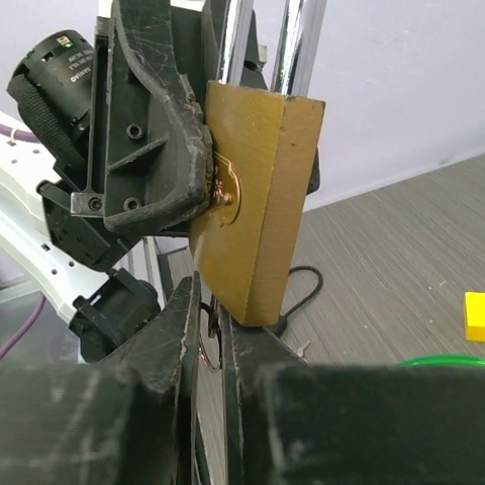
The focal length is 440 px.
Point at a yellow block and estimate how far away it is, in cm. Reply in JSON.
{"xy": [478, 300], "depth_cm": 47.9}
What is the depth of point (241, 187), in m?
0.10
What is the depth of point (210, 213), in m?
0.11
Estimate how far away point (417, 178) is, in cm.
74.1
